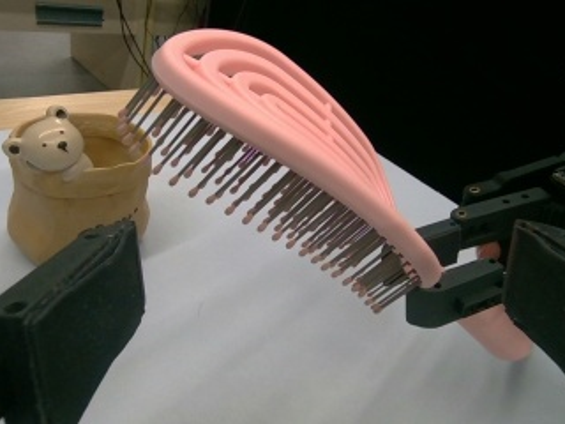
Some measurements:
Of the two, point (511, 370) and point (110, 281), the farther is point (511, 370).
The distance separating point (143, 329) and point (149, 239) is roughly 7.8 centimeters.
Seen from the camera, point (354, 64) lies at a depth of 130.9 centimeters.
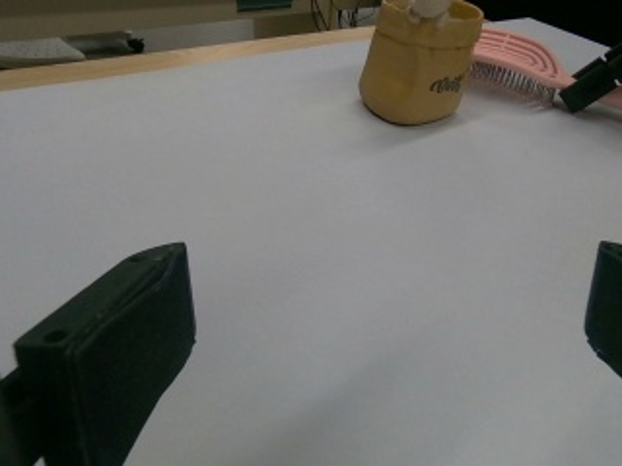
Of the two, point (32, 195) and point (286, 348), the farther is point (32, 195).
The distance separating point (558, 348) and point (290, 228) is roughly 14.1 centimeters.
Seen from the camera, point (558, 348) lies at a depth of 17.6 centimeters.
